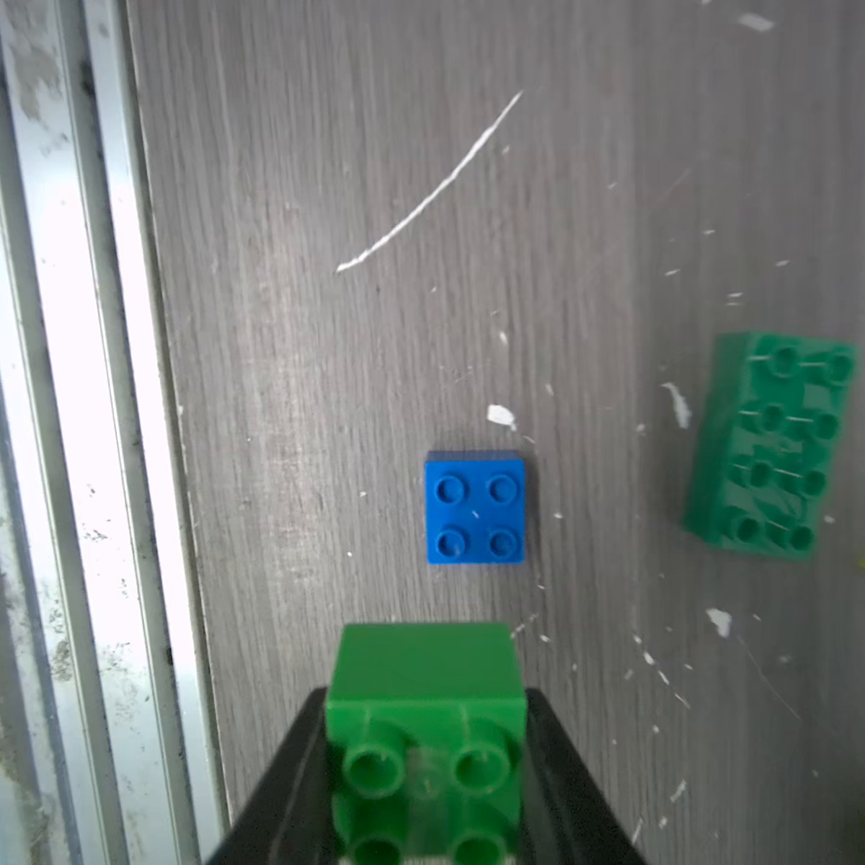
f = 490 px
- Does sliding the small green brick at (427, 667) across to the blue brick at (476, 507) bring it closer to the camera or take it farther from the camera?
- Farther
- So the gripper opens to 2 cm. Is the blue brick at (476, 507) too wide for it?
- Yes
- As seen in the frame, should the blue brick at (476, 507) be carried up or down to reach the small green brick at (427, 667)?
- Down
